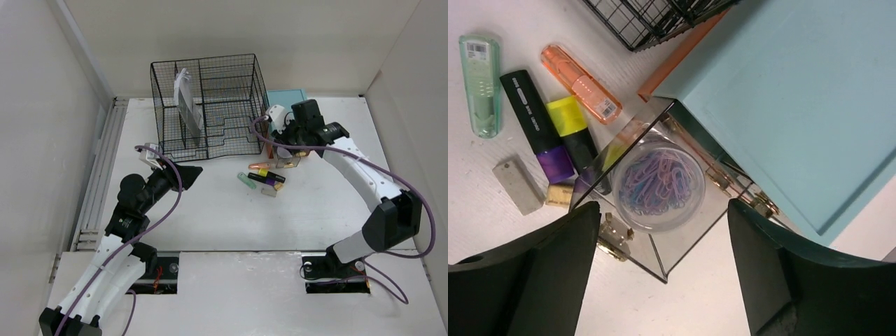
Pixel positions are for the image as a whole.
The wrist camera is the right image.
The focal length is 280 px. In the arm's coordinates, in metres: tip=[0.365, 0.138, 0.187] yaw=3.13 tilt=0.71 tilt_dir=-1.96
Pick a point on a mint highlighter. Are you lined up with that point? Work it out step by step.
Mint highlighter: pixel (479, 84)
Spot straight below the gripper: (624, 157)
Offset right in the image ≈ -0.121 m
Offset up in the image ≈ 0.074 m
Image right, in the arm's axes = (cos(yaw), sin(yaw)) = (cos(3.13), sin(3.13)) = (-1.000, 0.012)
Image up, in the arm's axes = (-sin(yaw), cos(yaw)) = (-0.012, -1.000)
Move = offset right · image right + offset up · image up = -0.121 · (-1.000, 0.012) + 0.074 · (-0.012, -1.000) = (0.120, -0.075) m
Target = tip + move = (0.365, 0.138) + (0.120, -0.075) = (0.485, 0.063) m
Distance to move = √(0.120² + (-0.075)²) = 0.142 m
Lined up (within 0.02 m)? 0.142 ≥ 0.02, so no
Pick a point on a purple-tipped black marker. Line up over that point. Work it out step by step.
Purple-tipped black marker: pixel (535, 126)
Spot straight below the gripper: (624, 157)
Offset right in the image ≈ -0.081 m
Offset up in the image ≈ 0.036 m
Image right, in the arm's axes = (cos(yaw), sin(yaw)) = (cos(3.13), sin(3.13)) = (-1.000, 0.012)
Image up, in the arm's axes = (-sin(yaw), cos(yaw)) = (-0.012, -1.000)
Move = offset right · image right + offset up · image up = -0.081 · (-1.000, 0.012) + 0.036 · (-0.012, -1.000) = (0.081, -0.037) m
Target = tip + move = (0.365, 0.138) + (0.081, -0.037) = (0.446, 0.101) m
Distance to move = √(0.081² + (-0.037)²) = 0.089 m
Lined up to begin with (within 0.02 m)? 0.089 ≥ 0.02, so no
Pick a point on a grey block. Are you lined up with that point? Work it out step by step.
Grey block: pixel (517, 185)
Spot straight below the gripper: (624, 157)
Offset right in the image ≈ -0.106 m
Offset up in the image ≈ -0.019 m
Image right, in the arm's axes = (cos(yaw), sin(yaw)) = (cos(3.13), sin(3.13)) = (-1.000, 0.012)
Image up, in the arm's axes = (-sin(yaw), cos(yaw)) = (-0.012, -1.000)
Move = offset right · image right + offset up · image up = -0.106 · (-1.000, 0.012) + (-0.019) · (-0.012, -1.000) = (0.106, 0.018) m
Target = tip + move = (0.365, 0.138) + (0.106, 0.018) = (0.471, 0.156) m
Distance to move = √(0.106² + 0.018²) = 0.108 m
Lined up (within 0.02 m)? 0.108 ≥ 0.02, so no
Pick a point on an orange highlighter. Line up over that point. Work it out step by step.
Orange highlighter: pixel (581, 83)
Spot straight below the gripper: (624, 157)
Offset right in the image ≈ -0.038 m
Offset up in the image ≈ 0.074 m
Image right, in the arm's axes = (cos(yaw), sin(yaw)) = (cos(3.13), sin(3.13)) = (-1.000, 0.012)
Image up, in the arm's axes = (-sin(yaw), cos(yaw)) = (-0.012, -1.000)
Move = offset right · image right + offset up · image up = -0.038 · (-1.000, 0.012) + 0.074 · (-0.012, -1.000) = (0.037, -0.074) m
Target = tip + move = (0.365, 0.138) + (0.037, -0.074) = (0.402, 0.064) m
Distance to move = √(0.037² + (-0.074)²) = 0.083 m
Lined up to begin with (within 0.02 m)? 0.083 ≥ 0.02, so no
